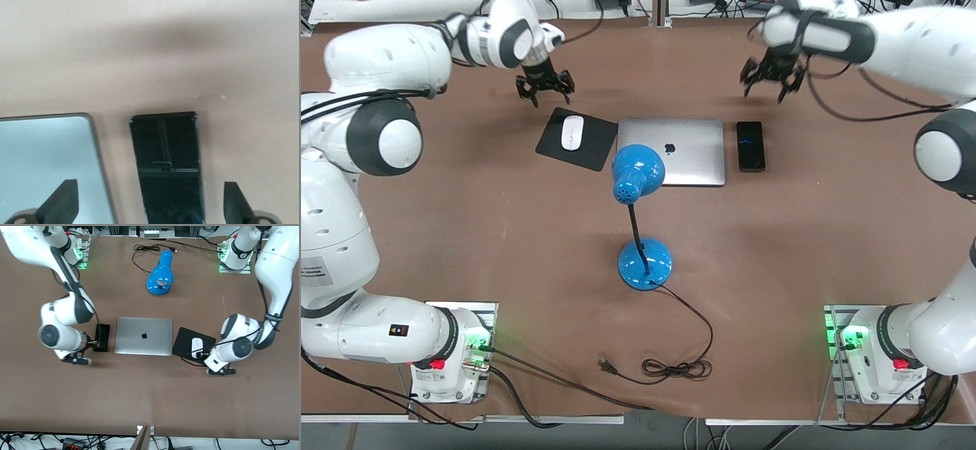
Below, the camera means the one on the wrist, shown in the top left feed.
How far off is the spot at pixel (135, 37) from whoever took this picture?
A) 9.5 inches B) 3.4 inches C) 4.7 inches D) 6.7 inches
A
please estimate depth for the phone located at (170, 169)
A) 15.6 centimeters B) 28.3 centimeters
B
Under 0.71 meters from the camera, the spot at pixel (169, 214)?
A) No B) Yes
B
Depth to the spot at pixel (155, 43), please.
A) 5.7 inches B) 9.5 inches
B
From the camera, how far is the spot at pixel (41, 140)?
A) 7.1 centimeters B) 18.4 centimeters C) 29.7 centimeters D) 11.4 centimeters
C
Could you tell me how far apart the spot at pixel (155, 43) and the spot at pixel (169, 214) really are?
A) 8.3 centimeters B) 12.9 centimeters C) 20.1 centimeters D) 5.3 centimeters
C
